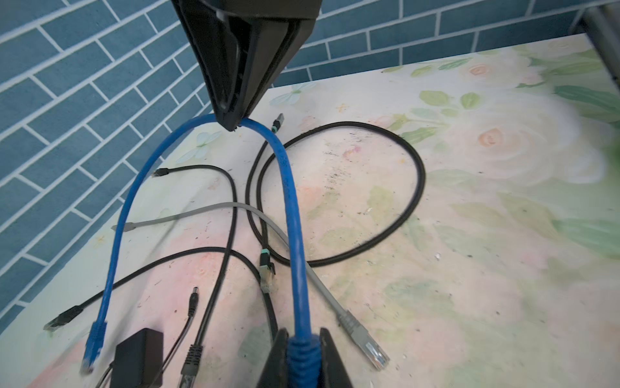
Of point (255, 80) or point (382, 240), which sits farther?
point (382, 240)

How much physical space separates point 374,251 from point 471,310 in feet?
0.28

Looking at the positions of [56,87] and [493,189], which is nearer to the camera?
[493,189]

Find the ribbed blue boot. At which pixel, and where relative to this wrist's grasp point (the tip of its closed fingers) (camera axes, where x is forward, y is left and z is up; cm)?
(304, 359), offset (-2.2, -0.2, 0.6)

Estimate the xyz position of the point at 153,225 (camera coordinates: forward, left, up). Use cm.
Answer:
(37.2, 25.4, -2.1)

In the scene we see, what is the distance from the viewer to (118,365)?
0.678ft

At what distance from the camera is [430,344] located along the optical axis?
6.36 inches

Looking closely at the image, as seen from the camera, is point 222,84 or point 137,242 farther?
point 137,242

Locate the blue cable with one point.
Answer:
(289, 201)

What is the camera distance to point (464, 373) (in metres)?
0.15

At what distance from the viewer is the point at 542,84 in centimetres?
27.2

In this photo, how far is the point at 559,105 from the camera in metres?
0.25

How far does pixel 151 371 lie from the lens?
20.4 cm

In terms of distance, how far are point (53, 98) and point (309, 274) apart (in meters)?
0.52

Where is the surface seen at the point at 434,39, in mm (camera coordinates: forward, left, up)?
(418, -256, 312)

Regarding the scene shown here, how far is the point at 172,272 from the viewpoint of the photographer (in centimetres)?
29.4

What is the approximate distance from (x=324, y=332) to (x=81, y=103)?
57.4cm

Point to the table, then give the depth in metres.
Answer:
[486, 235], 0.192 metres

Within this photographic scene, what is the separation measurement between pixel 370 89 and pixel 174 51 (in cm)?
48.4

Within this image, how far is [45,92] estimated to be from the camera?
14.32 inches
